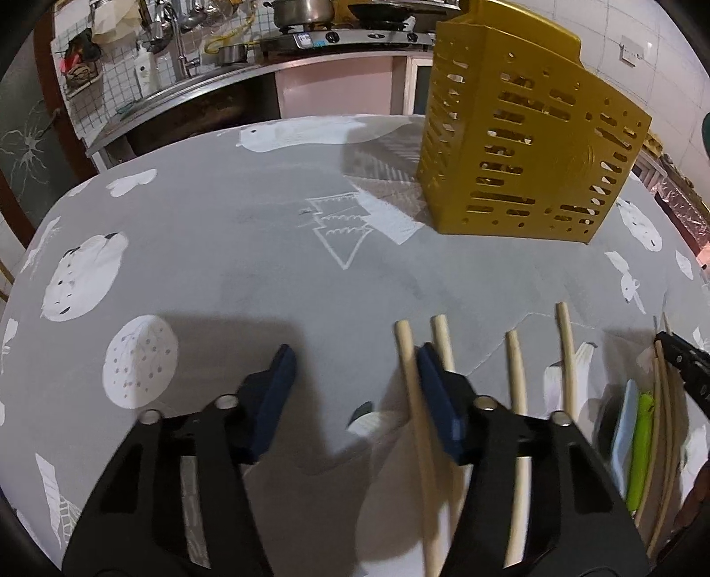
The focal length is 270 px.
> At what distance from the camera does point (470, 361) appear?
0.120m
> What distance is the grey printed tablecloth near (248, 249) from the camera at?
0.157m
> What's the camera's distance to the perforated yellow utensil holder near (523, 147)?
0.115m
